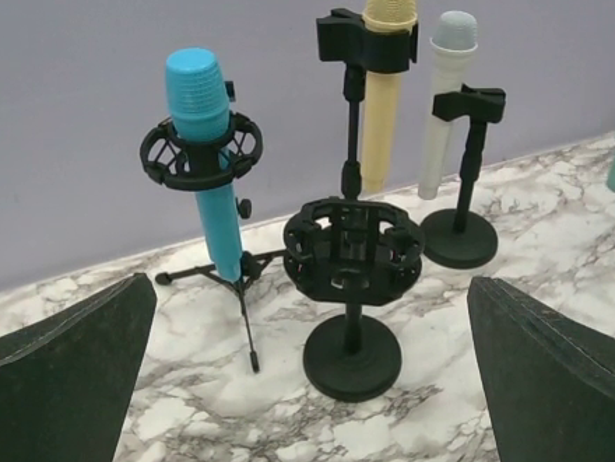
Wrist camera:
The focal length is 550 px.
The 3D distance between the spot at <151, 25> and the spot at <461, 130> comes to 475 mm.
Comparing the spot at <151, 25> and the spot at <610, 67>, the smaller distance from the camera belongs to the spot at <151, 25>.
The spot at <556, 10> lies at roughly 740 mm from the camera.
